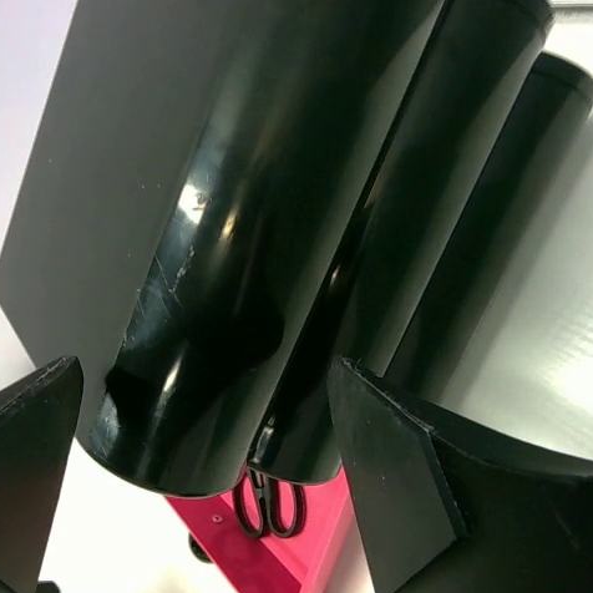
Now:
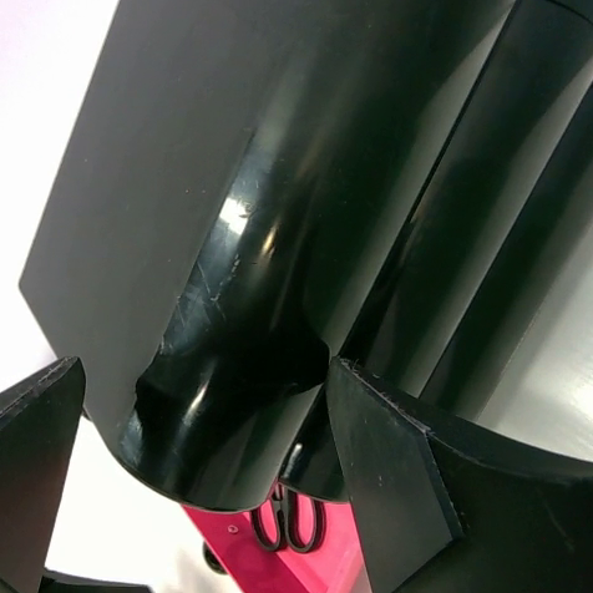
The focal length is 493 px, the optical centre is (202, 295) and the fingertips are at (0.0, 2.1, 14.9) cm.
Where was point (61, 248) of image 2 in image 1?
[27, 247]
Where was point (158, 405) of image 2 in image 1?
[130, 398]
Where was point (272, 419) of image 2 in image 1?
[237, 404]
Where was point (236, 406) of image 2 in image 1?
[201, 394]
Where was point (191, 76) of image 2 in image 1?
[148, 73]
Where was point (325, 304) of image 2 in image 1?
[284, 289]
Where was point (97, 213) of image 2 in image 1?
[62, 212]
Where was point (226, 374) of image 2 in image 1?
[192, 362]
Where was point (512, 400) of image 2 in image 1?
[477, 375]
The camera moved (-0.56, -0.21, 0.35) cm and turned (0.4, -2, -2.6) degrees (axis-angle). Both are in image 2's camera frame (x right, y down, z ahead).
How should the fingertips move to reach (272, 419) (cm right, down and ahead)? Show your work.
In image 1: (237, 404)
Lens distortion: small
With the camera's turn undone = (237, 404) rotated by (-0.4, 2, 2.6) degrees = (249, 410)
Disparity in x = 249 - 272 = -23 px
Pixels from centre = 249 - 202 = 47 px
Depth = (focal length × move right - pixels from centre × move ahead) / disparity = (493 × (-0.56) - 47 × 0.35) / (-23) = (-276.08 - 16.45) / (-23) = -292.53 / (-23) = 12.7 cm
Right of the camera = (x - centre x) × depth / focal length = (272 - 202) × 12.7 / 493 = 1.8 cm
Down from the camera = (y - centre y) × depth / focal length = (419 - 295) × 12.7 / 493 = 3.2 cm
Offset = (right, down, depth) - fingertips = (1.8, 3.2, 12.7) - (0.0, 2.1, 14.9) = (1.8, 1.1, -2.2) cm
Between the fingers? yes
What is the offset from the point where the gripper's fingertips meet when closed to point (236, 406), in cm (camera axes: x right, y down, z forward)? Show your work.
In image 1: (201, 394)
Lens distortion: small
With the camera's turn undone = (201, 394) rotated by (-0.4, 2, 2.6) degrees = (214, 398)
Disparity in x = 214 - 236 = -22 px
Pixels from centre = 214 - 202 = 12 px
Depth = (focal length × move right - pixels from centre × move ahead) / disparity = (493 × (-0.56) - 12 × 0.35) / (-22) = (-276.08 - 4.2) / (-22) = -280.28 / (-22) = 12.7 cm
Right of the camera = (x - centre x) × depth / focal length = (236 - 202) × 12.7 / 493 = 0.9 cm
Down from the camera = (y - centre y) × depth / focal length = (406 - 295) × 12.7 / 493 = 2.9 cm
Offset = (right, down, depth) - fingertips = (0.9, 2.9, 12.7) - (0.0, 2.1, 14.9) = (0.9, 0.8, -2.2) cm
Between the fingers? maybe
